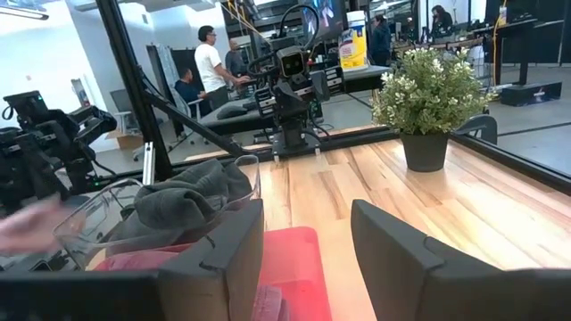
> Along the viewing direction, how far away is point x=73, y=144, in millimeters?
758 mm
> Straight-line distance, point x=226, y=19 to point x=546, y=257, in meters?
5.552 m
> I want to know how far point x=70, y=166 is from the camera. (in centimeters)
77.4 cm
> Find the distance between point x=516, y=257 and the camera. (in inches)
13.2 in
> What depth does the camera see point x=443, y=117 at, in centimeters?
45.4 cm
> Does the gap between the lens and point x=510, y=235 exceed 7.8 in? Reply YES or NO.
YES
